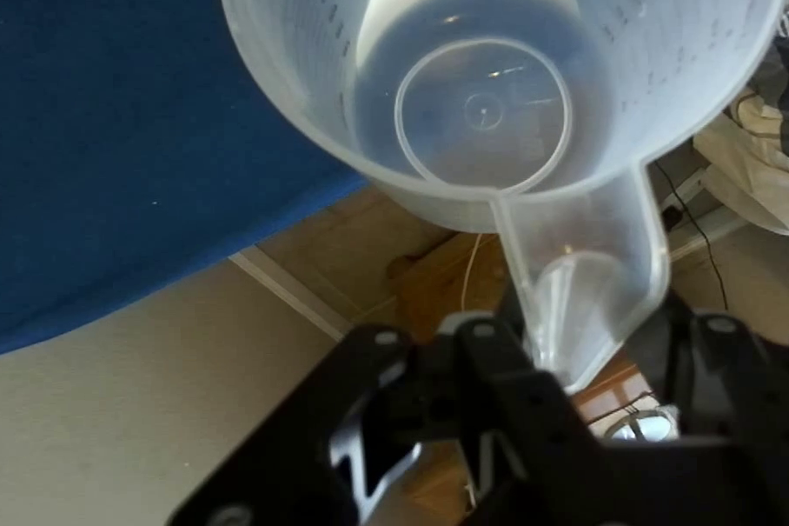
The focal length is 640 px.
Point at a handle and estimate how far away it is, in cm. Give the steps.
Location: (582, 236)
Edge pixels: (519, 298), (669, 260)
Span in pixels = √((669 − 519)² + (298 − 260)²) = 155 px
Actual span ≈ 3.5 cm
Depth = focal length × actual span / span in pixels = 640 × 3.5 / 155 = 14.5 cm
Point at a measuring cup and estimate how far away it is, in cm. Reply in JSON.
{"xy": [497, 44], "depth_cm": 23.8}
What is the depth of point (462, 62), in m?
0.238
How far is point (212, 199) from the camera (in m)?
0.387
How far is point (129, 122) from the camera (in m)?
0.345
